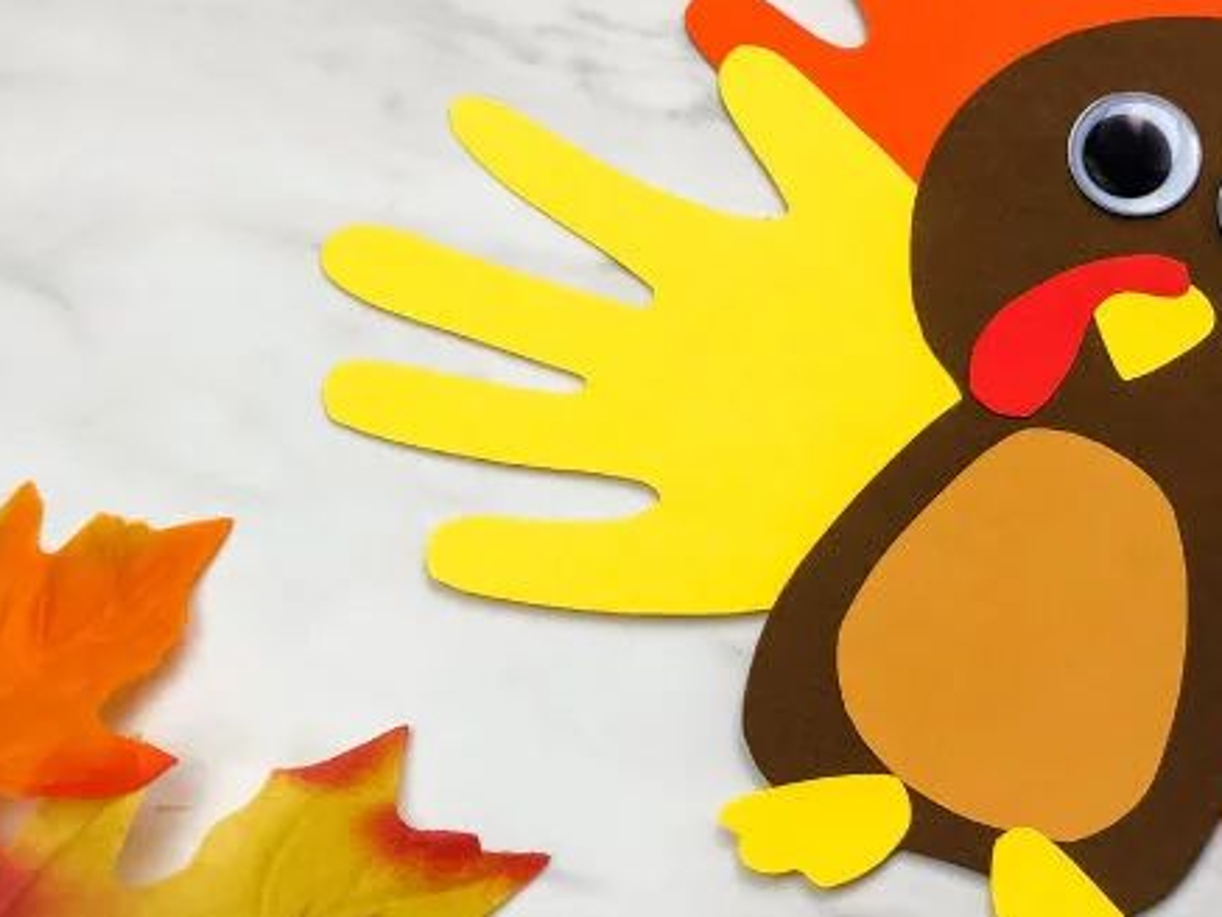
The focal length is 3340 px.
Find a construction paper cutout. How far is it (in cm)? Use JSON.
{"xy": [1097, 476], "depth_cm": 54.5}
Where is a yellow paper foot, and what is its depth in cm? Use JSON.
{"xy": [820, 826], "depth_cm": 52.6}
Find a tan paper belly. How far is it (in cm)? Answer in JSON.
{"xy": [1024, 638], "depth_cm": 53.2}
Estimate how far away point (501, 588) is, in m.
0.547
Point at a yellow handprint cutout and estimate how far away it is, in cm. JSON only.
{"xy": [672, 370], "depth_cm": 56.0}
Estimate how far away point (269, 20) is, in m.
0.608
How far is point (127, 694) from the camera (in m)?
0.545
